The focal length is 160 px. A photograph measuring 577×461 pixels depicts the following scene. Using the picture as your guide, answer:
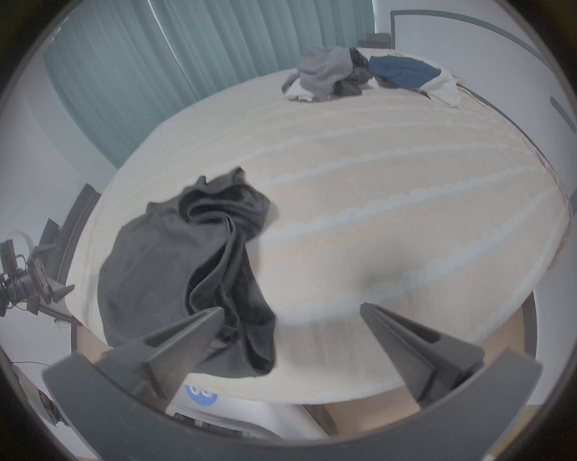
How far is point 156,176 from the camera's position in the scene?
31.1cm

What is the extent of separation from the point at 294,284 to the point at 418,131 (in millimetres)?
313

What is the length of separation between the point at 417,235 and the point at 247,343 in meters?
0.17

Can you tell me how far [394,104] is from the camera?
24.8cm

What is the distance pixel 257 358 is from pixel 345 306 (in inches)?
3.08

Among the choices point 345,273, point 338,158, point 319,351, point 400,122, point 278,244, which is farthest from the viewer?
point 400,122

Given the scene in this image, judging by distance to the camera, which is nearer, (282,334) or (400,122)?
(282,334)

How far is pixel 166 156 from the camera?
36.2 centimetres

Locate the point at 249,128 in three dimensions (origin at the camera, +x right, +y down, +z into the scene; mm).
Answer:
(-83, -219, 292)

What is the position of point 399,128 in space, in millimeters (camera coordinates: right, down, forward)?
(189, -174, 200)

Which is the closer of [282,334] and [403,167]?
[282,334]

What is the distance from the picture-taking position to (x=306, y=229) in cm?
15.0

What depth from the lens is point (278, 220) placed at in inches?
6.42

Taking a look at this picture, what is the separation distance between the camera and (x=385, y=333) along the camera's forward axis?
61 millimetres

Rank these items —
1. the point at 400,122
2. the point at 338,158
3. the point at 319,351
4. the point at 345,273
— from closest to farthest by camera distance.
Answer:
the point at 319,351
the point at 345,273
the point at 338,158
the point at 400,122

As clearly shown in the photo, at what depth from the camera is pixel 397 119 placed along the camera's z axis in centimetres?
21.5

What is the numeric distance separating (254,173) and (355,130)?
6.97 inches

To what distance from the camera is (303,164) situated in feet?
0.64

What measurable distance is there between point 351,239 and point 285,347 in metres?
0.10

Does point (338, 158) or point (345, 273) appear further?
point (338, 158)

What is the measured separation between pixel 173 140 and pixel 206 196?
1.695 ft

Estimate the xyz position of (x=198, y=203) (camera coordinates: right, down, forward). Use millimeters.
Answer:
(-96, -30, 150)

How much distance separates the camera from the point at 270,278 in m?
0.13
